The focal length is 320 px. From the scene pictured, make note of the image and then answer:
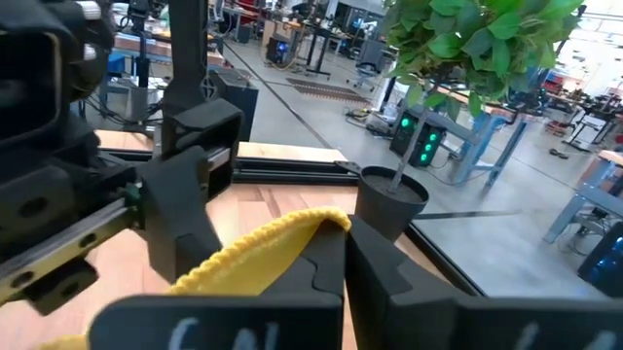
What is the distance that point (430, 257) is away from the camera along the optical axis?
52.5 centimetres

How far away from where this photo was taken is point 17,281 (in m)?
0.102

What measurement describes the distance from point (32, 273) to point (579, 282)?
2.983 m

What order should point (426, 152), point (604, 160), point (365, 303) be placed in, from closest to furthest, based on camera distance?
point (365, 303) → point (604, 160) → point (426, 152)

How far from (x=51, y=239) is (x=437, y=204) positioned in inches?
113.09

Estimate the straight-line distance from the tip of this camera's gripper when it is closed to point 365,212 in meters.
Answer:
0.420

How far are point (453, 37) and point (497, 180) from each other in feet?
12.687

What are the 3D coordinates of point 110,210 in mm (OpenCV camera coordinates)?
(-79, 14, 123)

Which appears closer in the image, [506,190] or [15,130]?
[15,130]

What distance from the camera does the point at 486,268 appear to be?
206.9 centimetres

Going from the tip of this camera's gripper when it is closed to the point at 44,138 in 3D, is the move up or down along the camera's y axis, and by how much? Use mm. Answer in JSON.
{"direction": "up", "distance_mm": 31}

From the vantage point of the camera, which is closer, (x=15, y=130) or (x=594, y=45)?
(x=15, y=130)

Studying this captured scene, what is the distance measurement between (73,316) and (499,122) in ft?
11.723

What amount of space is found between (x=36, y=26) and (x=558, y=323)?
0.129 metres

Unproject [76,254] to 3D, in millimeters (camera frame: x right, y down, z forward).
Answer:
(-87, 29, 115)

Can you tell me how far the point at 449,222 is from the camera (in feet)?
8.243

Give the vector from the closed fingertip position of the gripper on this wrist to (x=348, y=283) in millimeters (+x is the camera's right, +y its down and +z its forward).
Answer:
(0, 13, -19)

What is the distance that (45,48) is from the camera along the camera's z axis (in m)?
0.093

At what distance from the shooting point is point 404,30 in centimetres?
39.0

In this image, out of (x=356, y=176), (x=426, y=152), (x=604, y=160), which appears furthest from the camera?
(x=426, y=152)

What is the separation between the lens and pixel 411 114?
11.356 feet

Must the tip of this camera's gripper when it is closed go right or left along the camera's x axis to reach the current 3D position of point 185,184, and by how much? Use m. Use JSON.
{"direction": "left", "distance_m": 0.062}

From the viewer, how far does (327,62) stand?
5.331 meters

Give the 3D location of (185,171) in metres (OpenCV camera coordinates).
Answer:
(-0.052, -0.001, 0.130)

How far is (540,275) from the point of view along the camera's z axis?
2165mm

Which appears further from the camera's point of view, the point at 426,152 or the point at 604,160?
the point at 426,152

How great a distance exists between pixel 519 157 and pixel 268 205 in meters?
4.658
